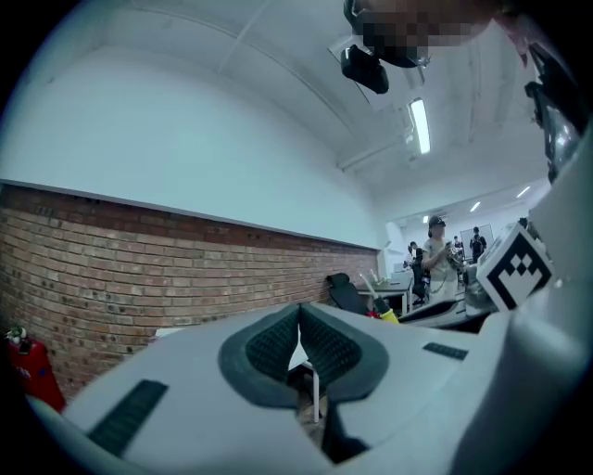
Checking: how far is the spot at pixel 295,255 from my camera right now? 1.32 meters
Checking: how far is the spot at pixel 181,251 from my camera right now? 0.70 meters
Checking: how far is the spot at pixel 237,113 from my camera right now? 0.97 meters
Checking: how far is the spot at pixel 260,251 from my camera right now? 1.08 meters
